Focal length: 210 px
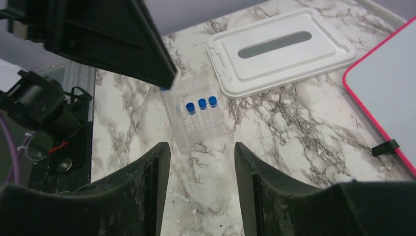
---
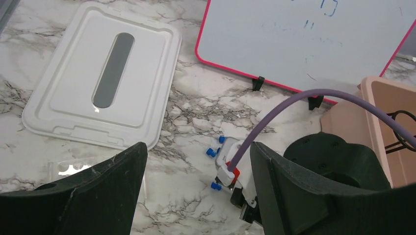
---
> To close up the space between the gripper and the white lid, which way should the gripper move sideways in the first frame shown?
right
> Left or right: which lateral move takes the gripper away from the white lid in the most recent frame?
right
